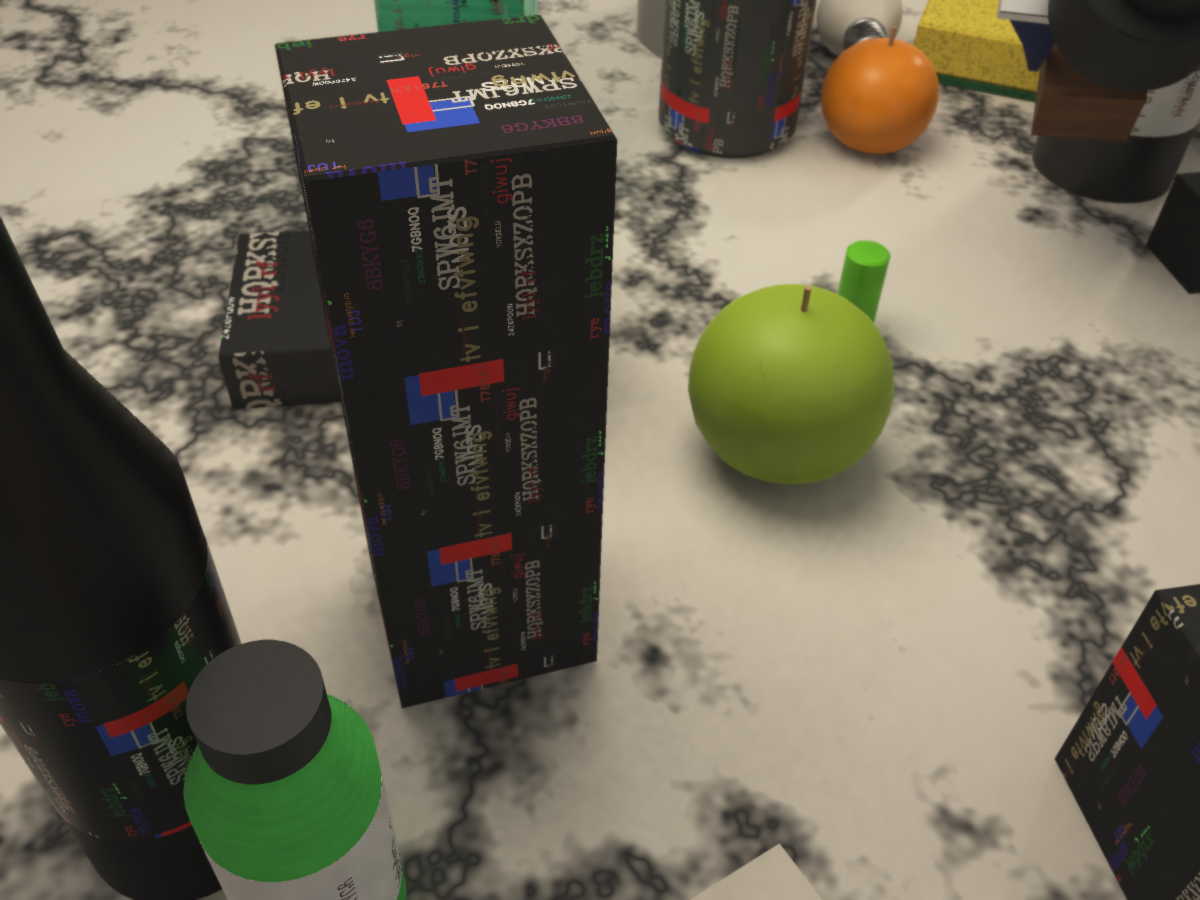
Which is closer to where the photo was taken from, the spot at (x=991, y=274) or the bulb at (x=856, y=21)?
spot at (x=991, y=274)
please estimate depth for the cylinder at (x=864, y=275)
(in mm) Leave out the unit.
493
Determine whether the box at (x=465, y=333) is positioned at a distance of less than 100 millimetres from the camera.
no
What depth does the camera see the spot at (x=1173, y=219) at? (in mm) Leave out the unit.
559
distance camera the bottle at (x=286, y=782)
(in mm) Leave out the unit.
256
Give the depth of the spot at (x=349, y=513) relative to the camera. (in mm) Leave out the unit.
439
